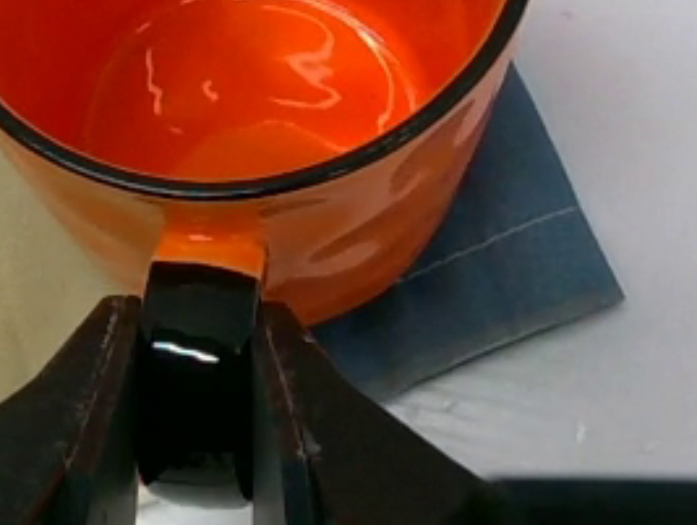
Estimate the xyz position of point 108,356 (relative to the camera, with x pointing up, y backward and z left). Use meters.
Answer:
(-0.011, -0.115, 0.027)

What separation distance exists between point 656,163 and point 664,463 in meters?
0.059

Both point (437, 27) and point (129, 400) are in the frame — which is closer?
point (129, 400)

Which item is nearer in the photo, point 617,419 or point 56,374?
point 56,374

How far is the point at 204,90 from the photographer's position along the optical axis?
0.649 ft

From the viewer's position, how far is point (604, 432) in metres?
0.209

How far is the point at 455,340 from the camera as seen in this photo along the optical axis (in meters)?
0.210

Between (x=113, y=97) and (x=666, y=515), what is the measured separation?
17.4 centimetres

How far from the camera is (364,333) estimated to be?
0.691 ft

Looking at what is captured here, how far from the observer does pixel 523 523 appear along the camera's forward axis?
35mm

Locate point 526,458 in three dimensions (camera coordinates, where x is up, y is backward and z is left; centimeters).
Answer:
(-3.7, -20.8, -3.3)

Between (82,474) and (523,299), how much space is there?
0.141m

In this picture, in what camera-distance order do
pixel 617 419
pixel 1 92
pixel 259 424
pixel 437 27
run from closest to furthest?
pixel 259 424, pixel 1 92, pixel 437 27, pixel 617 419

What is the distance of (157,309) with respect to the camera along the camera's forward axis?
0.127m

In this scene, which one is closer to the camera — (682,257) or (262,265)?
(262,265)

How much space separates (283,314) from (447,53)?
0.217ft

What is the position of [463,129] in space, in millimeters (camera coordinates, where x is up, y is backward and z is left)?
(19, -145, -16)

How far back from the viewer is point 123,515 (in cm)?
10.9

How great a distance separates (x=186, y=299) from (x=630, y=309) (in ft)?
0.371

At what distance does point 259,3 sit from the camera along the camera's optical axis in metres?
0.197

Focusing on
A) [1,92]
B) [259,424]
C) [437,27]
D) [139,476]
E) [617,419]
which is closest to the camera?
[259,424]

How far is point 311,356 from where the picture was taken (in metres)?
0.119

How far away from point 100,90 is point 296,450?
0.123 metres
